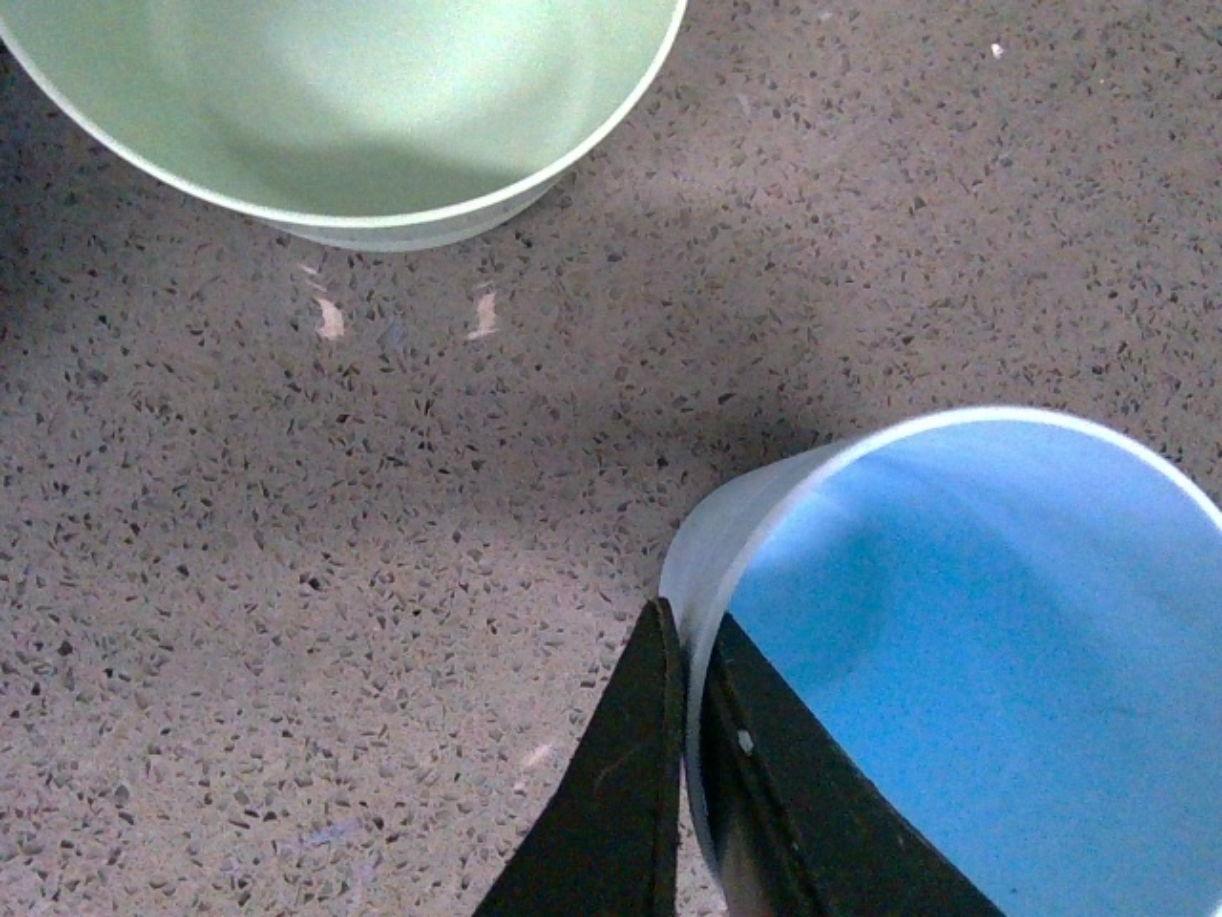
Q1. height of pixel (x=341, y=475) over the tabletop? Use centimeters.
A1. It's 0.0 centimeters up.

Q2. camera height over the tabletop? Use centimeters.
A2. It's 17.6 centimeters up.

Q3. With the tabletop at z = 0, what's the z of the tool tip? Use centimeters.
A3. I'd estimate 7.5 centimeters.

